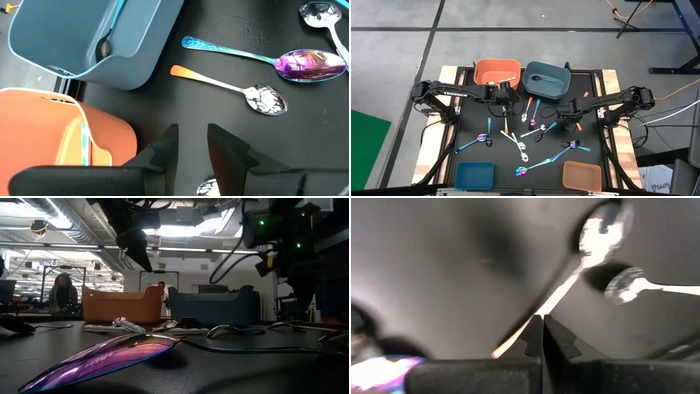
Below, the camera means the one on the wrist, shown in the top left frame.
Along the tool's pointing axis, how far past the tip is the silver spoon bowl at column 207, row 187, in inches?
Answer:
2.7 inches.
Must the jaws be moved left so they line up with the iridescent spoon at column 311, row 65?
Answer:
No.
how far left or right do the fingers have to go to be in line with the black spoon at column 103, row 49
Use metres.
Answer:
Left 0.145 metres.
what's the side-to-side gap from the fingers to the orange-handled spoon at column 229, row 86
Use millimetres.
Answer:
Right 62 millimetres.
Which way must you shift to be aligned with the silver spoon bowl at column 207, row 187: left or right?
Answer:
Right.
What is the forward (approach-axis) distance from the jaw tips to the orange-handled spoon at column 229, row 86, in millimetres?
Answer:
137 millimetres.
